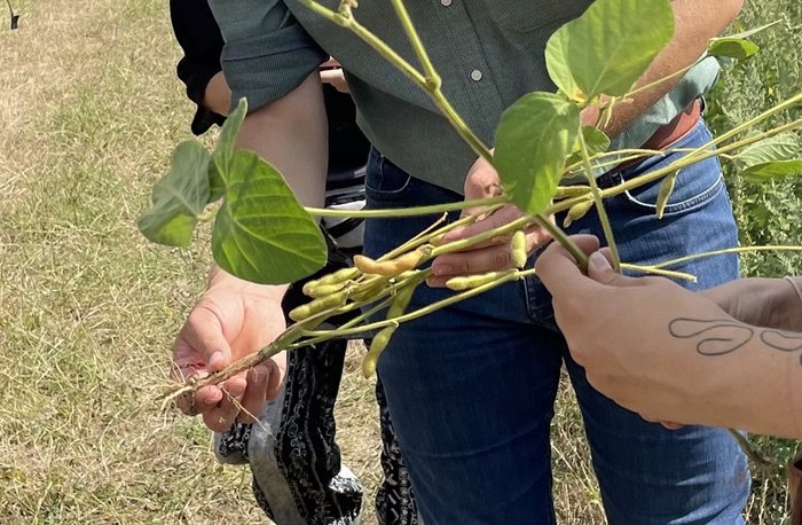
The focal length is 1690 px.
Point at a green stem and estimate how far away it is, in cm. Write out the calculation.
Position in the image: (424, 310)
Opposite edges: (305, 342), (534, 273)
Size in the image = sqrt((534 - 305)**2 + (342 - 273)**2) = 239 px
Real size ~ 19.1 cm
Depth = focal length * real size / size in the image = 1690 * 19.1 / 239 = 135.1 cm
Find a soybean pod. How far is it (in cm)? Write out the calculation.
Position in the image: (474, 280)
Opposite edges: (446, 287), (516, 271)
Size in the image = sqrt((516 - 446)**2 + (287 - 271)**2) = 72 px
Real size ~ 5.5 cm
Depth = focal length * real size / size in the image = 1690 * 5.5 / 72 = 129.1 cm
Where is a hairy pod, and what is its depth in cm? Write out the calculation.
Position in the image: (390, 264)
Opposite edges: (358, 267), (425, 256)
Size in the image = sqrt((425 - 358)**2 + (267 - 256)**2) = 68 px
Real size ~ 5.3 cm
Depth = focal length * real size / size in the image = 1690 * 5.3 / 68 = 131.7 cm
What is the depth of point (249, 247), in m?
1.136
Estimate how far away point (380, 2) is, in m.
1.684
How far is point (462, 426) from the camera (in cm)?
179.4
